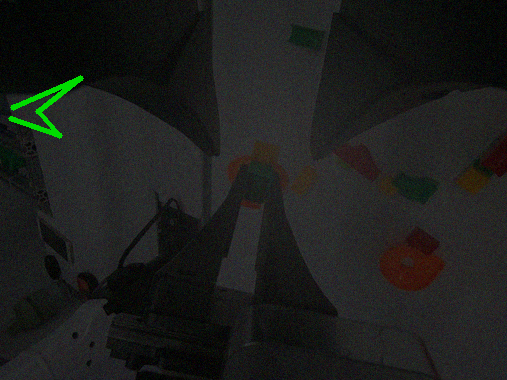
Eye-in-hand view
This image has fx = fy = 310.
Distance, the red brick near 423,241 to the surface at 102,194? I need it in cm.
55.0
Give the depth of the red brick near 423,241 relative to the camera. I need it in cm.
27.9
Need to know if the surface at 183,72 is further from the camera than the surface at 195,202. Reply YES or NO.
NO
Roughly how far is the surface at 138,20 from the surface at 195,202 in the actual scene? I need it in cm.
39.4
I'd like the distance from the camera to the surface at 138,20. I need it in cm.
5.6
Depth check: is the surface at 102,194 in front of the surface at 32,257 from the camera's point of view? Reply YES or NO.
YES
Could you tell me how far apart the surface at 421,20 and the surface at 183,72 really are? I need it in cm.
5.3
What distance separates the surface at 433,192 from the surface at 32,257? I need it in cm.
122.9
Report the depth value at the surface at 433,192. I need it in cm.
25.8
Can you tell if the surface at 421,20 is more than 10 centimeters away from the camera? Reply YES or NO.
NO
